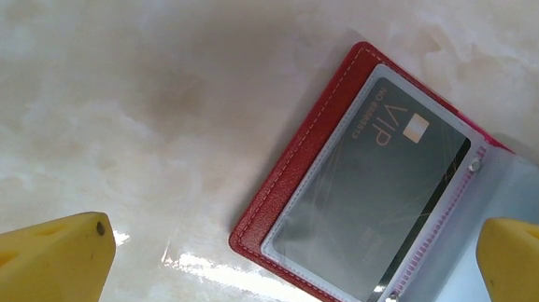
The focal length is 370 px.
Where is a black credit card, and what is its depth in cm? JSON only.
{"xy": [351, 227], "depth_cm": 15.5}
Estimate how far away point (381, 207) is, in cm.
15.8
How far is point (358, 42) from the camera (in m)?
0.164
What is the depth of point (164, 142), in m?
0.152
